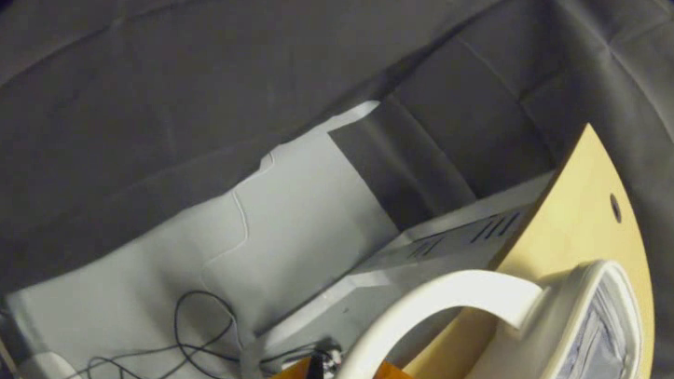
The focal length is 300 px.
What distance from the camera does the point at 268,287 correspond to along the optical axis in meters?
0.968

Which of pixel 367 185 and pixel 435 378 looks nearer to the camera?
pixel 435 378

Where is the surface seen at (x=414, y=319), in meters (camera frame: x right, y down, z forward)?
(0.034, 0.064, 0.116)

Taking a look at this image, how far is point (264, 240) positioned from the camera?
1.038m

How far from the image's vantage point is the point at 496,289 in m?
0.130

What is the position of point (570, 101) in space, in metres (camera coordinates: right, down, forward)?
(0.682, -0.338, 0.650)

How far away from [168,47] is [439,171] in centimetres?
112.4

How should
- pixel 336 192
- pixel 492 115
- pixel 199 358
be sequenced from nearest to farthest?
pixel 199 358 → pixel 492 115 → pixel 336 192

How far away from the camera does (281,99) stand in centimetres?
65.7

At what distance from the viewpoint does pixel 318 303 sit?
37.25 inches

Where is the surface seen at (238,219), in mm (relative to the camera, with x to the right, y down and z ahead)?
(-357, 114, 1030)

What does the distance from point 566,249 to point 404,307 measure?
0.277m

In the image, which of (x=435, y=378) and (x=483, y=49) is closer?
(x=435, y=378)

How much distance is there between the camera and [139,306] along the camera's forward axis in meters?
0.744

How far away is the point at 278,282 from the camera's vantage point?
0.989 meters

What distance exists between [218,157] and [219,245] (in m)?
0.419

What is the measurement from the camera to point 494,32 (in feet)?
2.406

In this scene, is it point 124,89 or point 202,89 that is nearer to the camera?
point 124,89

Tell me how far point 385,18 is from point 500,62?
0.486m

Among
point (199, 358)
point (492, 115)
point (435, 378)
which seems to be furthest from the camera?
point (492, 115)

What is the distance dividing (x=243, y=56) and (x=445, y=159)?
0.973m

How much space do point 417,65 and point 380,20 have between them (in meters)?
0.553

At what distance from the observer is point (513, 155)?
0.963 m
